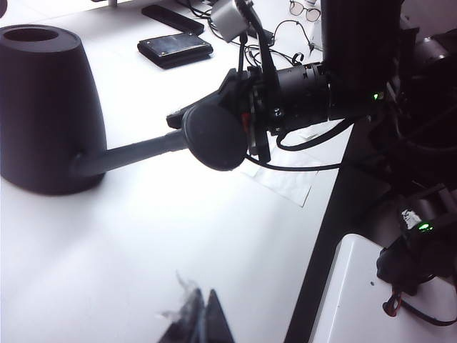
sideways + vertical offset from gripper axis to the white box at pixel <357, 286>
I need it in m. 0.172 m right and 0.266 m down.
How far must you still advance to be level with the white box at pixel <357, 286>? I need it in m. Approximately 0.246 m.
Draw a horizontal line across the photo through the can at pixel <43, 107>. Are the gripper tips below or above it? Below.
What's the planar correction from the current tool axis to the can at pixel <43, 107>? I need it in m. 0.191 m left and 0.026 m down.
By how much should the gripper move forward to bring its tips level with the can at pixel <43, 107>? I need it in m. Approximately 0.262 m.
